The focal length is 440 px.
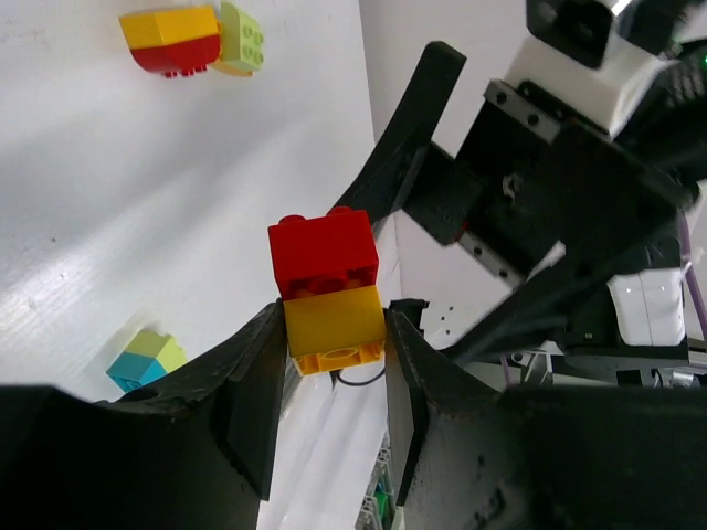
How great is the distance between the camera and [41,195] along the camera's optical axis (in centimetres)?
25.2

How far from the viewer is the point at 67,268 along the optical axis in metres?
0.271

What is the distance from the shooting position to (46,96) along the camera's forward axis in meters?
0.249

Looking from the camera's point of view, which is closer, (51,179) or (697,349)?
(51,179)

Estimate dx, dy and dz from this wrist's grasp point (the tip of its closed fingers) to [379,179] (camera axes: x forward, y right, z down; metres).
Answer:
(0.076, 0.020, -0.063)

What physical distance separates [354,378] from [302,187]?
0.409m

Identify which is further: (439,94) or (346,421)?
(346,421)

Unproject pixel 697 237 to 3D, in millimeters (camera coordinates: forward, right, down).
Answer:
(734, 588, -53)

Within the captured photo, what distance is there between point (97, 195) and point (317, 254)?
0.739 feet

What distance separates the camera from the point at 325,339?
136 millimetres

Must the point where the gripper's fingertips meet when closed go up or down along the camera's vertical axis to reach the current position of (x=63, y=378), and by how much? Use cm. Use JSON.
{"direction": "down", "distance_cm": 5.3}

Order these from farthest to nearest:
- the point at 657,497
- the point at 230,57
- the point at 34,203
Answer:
the point at 230,57 → the point at 34,203 → the point at 657,497

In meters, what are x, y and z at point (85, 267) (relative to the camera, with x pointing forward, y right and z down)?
(0.282, -0.176, -0.001)

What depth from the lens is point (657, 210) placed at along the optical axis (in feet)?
0.547

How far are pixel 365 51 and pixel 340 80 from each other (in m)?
0.163

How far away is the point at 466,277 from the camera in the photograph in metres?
0.966

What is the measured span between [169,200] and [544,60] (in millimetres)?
281

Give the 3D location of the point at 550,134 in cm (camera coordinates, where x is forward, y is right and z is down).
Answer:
(20.1, 9.2, -6.3)

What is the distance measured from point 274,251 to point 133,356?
23.5 centimetres

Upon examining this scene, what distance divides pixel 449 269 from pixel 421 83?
30.93 inches

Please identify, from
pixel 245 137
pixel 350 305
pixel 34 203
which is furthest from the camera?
pixel 245 137

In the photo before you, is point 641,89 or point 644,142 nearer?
point 641,89

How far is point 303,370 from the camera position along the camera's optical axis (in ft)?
0.484

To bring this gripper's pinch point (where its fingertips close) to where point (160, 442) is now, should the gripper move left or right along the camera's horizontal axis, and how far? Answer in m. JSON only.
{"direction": "left", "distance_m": 0.017}

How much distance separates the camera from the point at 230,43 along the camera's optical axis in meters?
0.353

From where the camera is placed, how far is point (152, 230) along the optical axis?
1.090 feet

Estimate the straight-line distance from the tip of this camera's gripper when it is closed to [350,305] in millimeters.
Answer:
12
